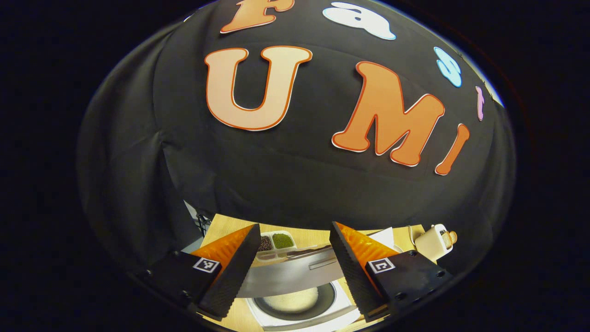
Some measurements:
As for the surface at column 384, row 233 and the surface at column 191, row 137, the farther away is the surface at column 191, row 137.
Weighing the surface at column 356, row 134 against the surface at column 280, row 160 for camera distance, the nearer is the surface at column 356, row 134.
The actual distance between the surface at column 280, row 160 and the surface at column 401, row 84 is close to 46.2cm.
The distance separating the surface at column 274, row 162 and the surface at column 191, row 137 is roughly 36.8cm.
